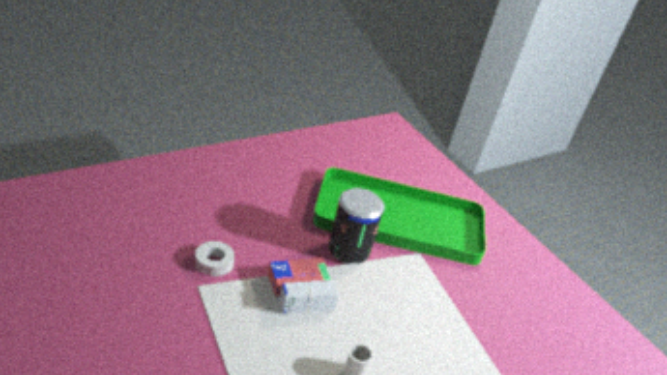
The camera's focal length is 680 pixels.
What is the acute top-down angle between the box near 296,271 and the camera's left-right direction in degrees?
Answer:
about 17°
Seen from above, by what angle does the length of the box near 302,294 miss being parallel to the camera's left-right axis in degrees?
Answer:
about 15°
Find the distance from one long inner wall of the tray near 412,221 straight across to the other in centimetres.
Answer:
about 15.5 cm
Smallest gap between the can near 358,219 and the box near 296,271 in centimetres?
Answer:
about 3.8 cm
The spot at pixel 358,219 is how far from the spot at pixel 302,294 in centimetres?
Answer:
about 15.3 cm
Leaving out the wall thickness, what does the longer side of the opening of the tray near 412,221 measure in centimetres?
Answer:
about 30.7 cm
